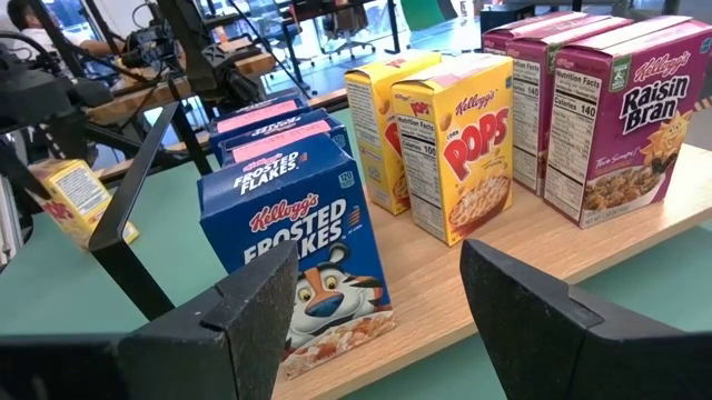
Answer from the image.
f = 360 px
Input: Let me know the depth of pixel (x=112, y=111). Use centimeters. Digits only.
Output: 125.6
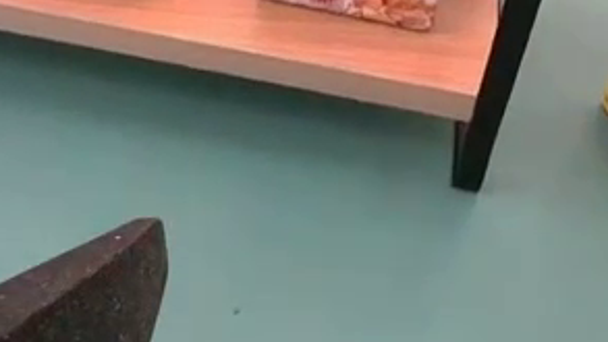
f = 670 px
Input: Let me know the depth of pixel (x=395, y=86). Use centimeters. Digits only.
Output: 22.8
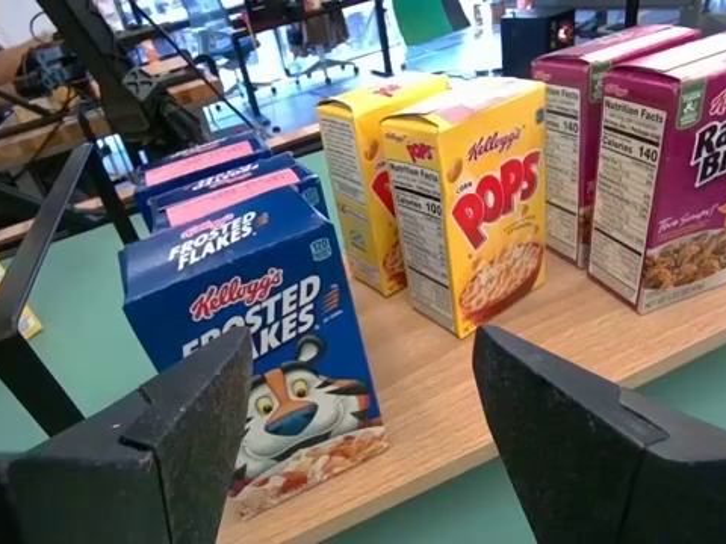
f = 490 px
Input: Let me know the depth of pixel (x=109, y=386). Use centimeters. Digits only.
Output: 36.1
